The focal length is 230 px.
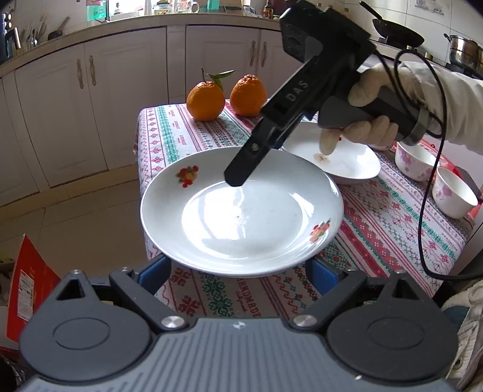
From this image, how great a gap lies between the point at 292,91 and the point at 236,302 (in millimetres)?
167

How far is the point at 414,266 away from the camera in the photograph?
0.200 meters

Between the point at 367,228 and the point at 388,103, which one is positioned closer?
the point at 388,103

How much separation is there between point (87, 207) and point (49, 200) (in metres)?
0.282

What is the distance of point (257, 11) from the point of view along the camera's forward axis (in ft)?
3.730

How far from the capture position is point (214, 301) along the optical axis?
0.170 m

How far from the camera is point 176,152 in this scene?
1.079ft

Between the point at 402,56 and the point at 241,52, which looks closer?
the point at 402,56

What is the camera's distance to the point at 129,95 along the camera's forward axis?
33.85 inches

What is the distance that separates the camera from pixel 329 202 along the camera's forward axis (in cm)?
17.3

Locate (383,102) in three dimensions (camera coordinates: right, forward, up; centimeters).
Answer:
(13.9, 16.9, 9.7)

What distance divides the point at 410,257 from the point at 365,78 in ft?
0.690

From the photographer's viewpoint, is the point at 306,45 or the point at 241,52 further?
the point at 241,52

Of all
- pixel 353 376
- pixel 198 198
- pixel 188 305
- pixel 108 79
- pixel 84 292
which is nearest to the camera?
pixel 353 376

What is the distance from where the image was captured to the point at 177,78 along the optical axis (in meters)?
0.914

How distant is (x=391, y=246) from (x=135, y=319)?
0.900ft

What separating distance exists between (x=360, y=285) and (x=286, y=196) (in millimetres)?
142

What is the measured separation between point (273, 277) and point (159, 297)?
0.330 feet

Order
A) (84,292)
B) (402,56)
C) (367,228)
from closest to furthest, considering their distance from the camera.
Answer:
(84,292), (367,228), (402,56)

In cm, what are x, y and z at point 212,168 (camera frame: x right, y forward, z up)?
(-2.7, 22.7, 3.5)

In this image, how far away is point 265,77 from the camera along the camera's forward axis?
43.18 inches

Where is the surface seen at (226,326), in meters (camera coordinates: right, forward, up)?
(-0.004, 0.058, -0.036)

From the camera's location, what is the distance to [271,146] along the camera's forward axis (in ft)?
0.536
